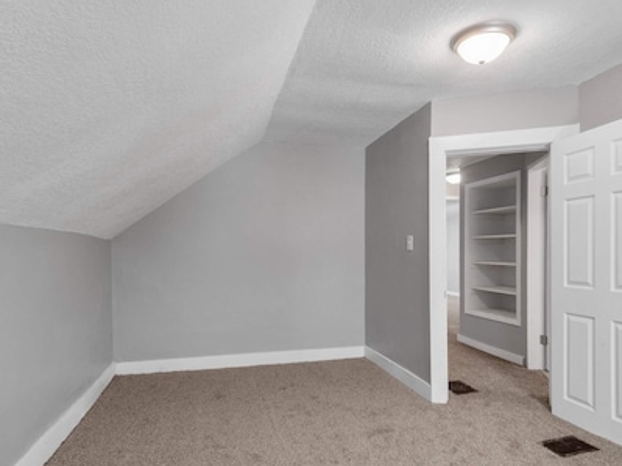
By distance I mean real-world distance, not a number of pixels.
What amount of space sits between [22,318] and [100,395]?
1537mm

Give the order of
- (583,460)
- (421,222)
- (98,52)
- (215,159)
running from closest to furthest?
(98,52) → (583,460) → (421,222) → (215,159)

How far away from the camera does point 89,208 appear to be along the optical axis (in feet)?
8.78

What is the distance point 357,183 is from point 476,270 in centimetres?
205

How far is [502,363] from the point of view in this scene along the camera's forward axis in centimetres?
422

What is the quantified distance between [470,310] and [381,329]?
1653 millimetres

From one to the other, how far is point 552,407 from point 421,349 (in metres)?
0.97

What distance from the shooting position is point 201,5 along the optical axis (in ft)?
4.99

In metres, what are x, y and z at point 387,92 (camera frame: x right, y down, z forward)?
(0.55, -0.98, 3.07)

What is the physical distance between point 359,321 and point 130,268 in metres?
2.35

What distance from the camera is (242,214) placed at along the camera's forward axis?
432 centimetres

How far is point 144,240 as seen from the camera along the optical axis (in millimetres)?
4115

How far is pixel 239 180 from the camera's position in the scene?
4.33 metres

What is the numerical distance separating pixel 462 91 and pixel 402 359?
7.22ft

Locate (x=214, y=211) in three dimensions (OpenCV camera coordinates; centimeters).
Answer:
(-94, -20, 427)

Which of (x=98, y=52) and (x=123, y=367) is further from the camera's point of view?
(x=123, y=367)

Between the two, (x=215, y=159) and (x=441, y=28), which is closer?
(x=441, y=28)

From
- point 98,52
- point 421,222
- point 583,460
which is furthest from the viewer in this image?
point 421,222

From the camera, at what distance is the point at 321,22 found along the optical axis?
2169mm

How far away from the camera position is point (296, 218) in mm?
4445

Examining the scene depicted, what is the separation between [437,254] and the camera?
3152mm

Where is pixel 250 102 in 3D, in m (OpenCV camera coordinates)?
(-0.39, -0.85, 2.89)

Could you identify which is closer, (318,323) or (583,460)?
(583,460)
